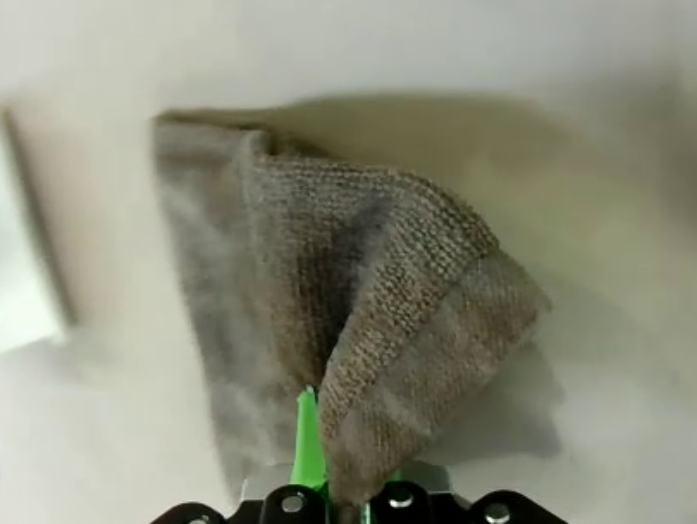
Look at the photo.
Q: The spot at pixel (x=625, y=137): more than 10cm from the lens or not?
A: Yes.
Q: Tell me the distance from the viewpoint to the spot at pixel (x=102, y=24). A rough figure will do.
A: Around 19cm.
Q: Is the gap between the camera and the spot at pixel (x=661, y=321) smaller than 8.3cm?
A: No.
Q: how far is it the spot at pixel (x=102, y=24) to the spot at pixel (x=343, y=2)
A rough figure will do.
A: Around 9cm.
